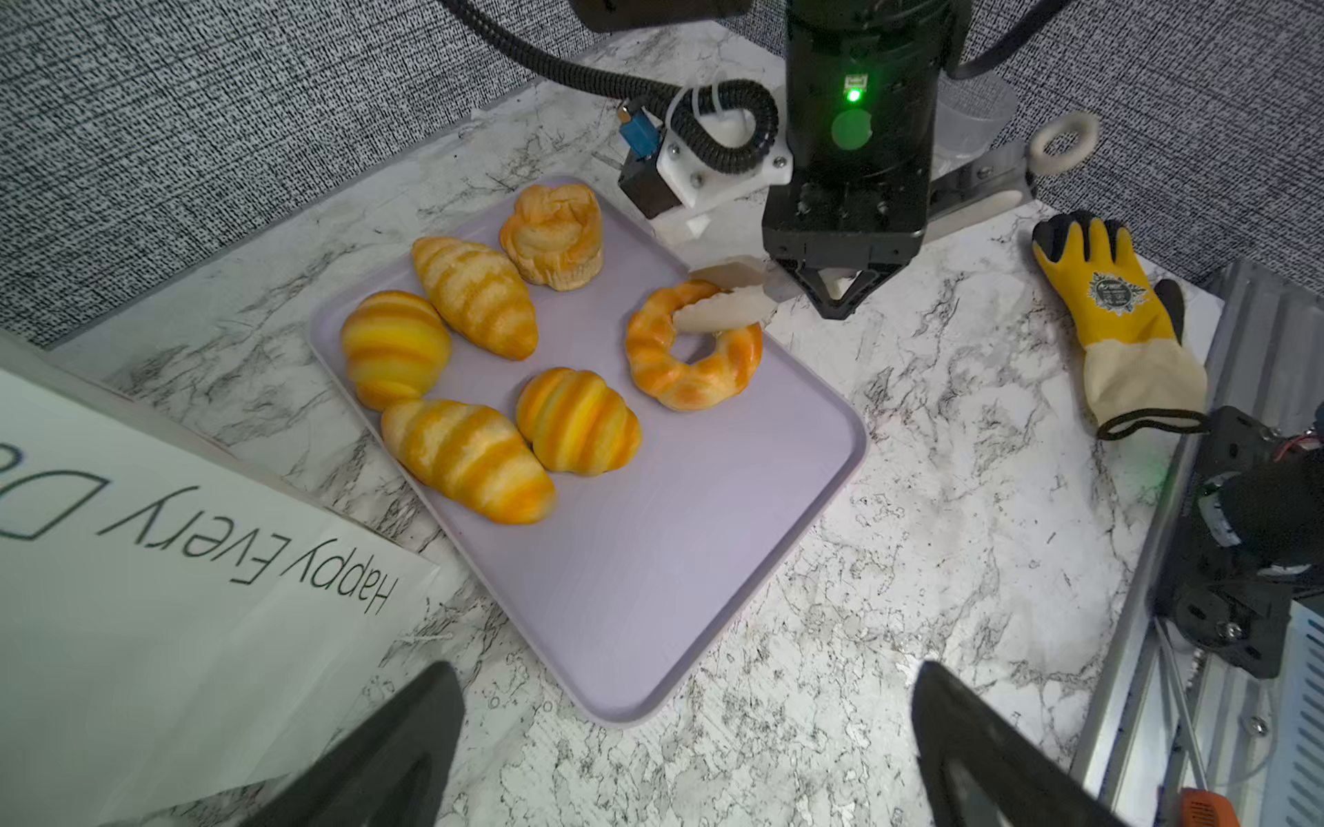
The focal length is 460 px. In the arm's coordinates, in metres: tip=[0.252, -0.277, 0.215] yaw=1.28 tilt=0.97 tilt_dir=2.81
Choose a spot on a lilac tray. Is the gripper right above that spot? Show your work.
Lilac tray: at (623, 584)
Going straight down, the gripper lands at: (654, 694)
Gap right in the image ≈ -0.022 m
Gap up in the image ≈ 0.059 m
Image right, in the arm's axes = (cos(yaw), sin(yaw)) = (cos(1.28), sin(1.28)) = (0.287, 0.958)
Image up, in the arm's axes = (-sin(yaw), cos(yaw)) = (-0.958, 0.287)
Move = gap right × image right + gap up × image up = -0.022 × (0.287, 0.958) + 0.059 × (-0.958, 0.287) = (-0.063, -0.004) m
Goal = tip + move = (0.252, -0.277) + (-0.063, -0.004) = (0.189, -0.281) m
Length of the move = √((-0.063)² + (-0.004)²) = 0.063 m
Lined up (within 0.02 m)? 0.063 ≥ 0.02, so no
